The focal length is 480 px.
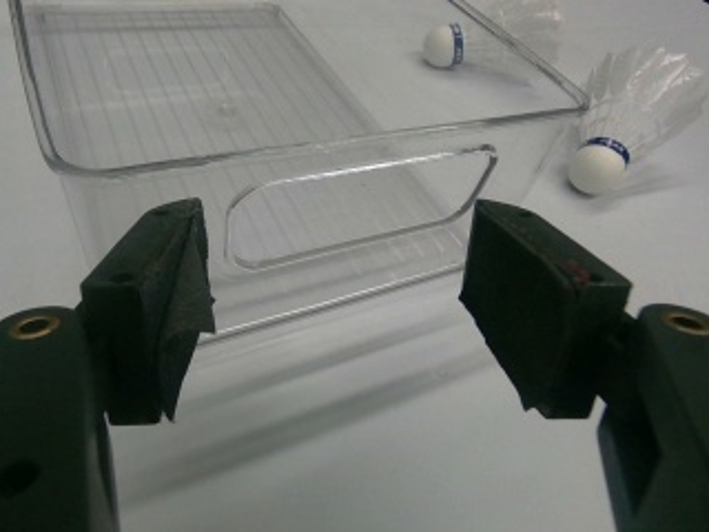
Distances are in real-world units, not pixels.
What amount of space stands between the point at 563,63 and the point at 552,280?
36.9 centimetres

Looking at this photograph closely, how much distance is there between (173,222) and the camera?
0.094 metres

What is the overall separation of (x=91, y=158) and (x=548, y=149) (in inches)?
7.14

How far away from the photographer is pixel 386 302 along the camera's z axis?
0.615 ft

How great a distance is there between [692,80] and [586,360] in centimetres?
25.0

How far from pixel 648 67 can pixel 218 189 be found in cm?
25.4

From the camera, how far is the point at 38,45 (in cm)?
24.4

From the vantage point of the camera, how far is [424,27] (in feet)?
1.239

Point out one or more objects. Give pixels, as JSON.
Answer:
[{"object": "clear plastic bin", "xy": [178, 100]}]

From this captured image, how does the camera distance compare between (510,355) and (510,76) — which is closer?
(510,355)

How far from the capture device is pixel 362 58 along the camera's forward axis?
1.041 feet

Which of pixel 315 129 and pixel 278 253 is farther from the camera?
pixel 315 129

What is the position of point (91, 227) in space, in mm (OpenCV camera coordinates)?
(-58, -9, 101)

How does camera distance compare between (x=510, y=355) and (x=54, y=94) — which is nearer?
(x=510, y=355)

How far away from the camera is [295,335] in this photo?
16.8 cm

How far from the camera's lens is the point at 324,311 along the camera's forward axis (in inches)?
6.97

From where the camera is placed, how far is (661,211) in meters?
0.275

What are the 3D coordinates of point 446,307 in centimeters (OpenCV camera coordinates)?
(3.6, 1.6, 19.3)
